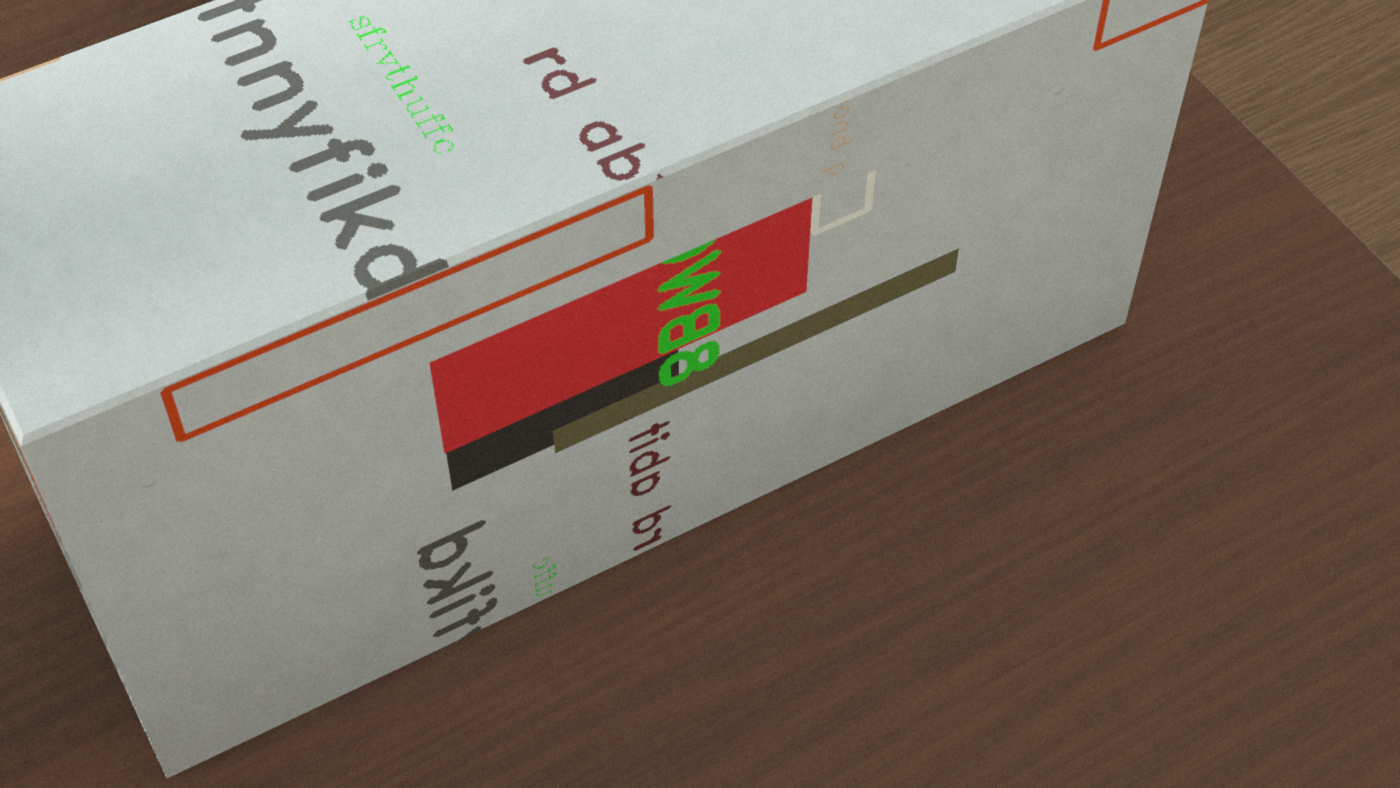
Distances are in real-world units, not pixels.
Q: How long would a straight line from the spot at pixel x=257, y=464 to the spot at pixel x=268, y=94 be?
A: 5.0 cm
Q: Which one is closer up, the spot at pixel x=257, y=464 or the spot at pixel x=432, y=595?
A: the spot at pixel x=257, y=464
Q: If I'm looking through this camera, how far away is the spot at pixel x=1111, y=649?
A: 34.5 cm
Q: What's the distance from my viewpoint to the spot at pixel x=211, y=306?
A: 27.1 cm
